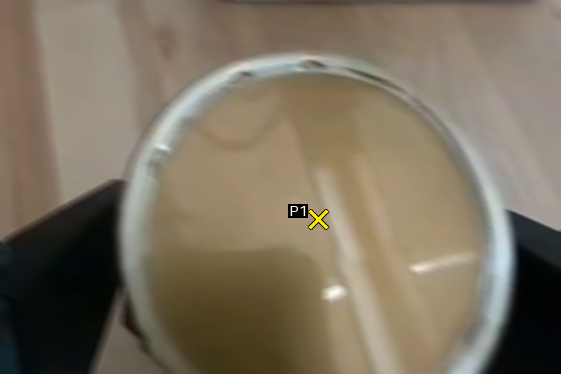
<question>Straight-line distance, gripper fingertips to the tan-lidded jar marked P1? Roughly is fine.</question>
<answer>roughly 3 centimeters</answer>
